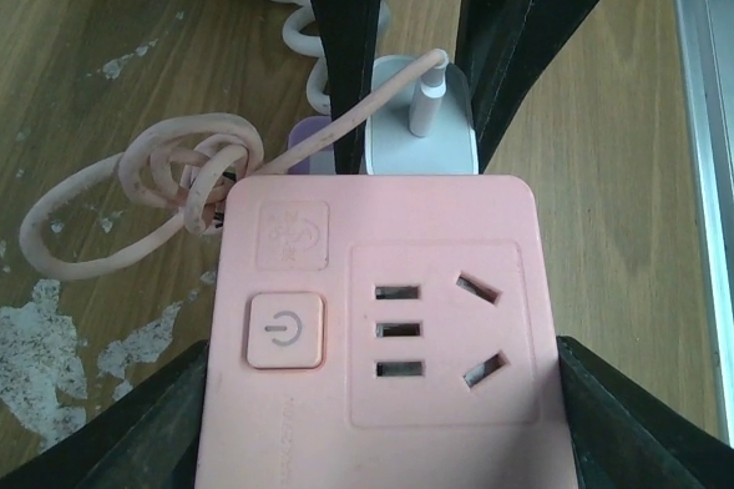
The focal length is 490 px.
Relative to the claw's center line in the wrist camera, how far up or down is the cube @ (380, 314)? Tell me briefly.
Offset is 0.018 m up.
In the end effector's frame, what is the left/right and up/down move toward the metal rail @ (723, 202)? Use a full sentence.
It's 0.157 m right and 0.029 m down in the gripper's frame.
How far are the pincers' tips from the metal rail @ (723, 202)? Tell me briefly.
0.206 m from the fingertips.
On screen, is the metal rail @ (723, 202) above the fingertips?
Yes.
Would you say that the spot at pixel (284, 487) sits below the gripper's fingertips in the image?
Yes.
